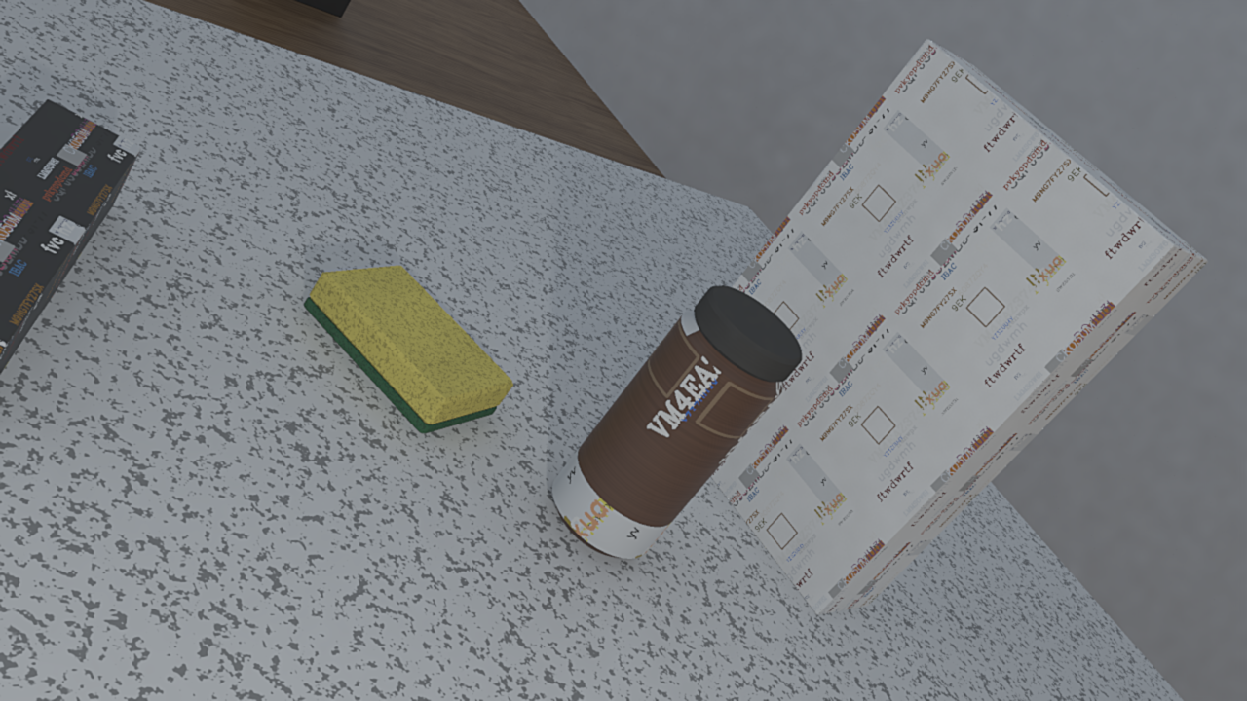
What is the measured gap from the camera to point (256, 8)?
3.028 m

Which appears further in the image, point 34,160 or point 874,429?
point 874,429

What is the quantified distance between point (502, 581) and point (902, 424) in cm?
24.9

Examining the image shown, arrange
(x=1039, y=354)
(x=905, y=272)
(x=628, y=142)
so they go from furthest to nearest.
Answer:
(x=628, y=142), (x=905, y=272), (x=1039, y=354)

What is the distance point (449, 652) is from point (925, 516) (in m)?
0.301

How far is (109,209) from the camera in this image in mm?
588

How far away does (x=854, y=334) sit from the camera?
27.22 inches

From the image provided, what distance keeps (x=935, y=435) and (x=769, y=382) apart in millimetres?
135

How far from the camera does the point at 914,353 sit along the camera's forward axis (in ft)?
2.188

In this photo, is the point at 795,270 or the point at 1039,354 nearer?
the point at 1039,354

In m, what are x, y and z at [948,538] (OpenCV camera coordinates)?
(0.241, 0.140, 0.898)

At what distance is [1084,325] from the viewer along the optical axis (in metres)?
0.608

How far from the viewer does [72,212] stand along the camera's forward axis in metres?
0.510

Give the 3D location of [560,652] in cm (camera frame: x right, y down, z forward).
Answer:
(-2.8, 13.4, 53.7)

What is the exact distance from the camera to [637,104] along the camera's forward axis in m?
4.088

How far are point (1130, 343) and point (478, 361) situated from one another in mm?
2531

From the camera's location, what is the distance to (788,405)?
2.352 ft
